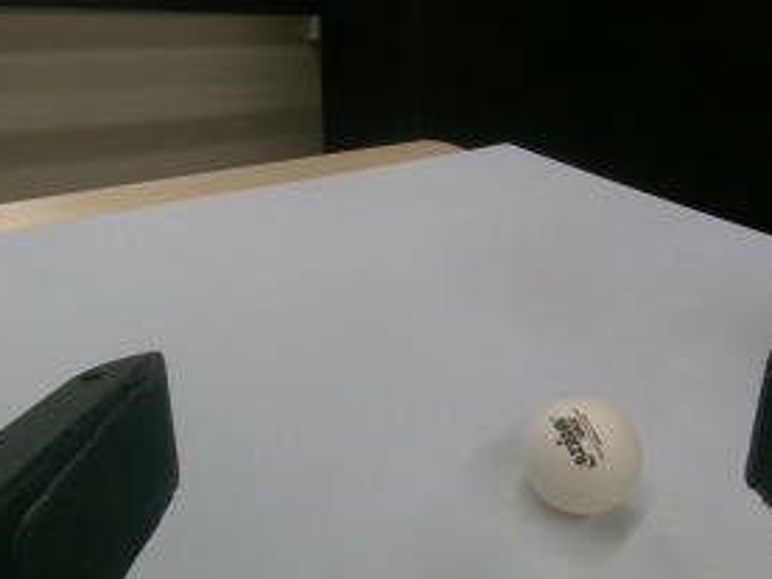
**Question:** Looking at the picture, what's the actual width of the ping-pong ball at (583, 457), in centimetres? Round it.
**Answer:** Something like 4 centimetres.

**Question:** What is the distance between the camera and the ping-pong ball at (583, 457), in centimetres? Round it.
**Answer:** That's 19 centimetres.

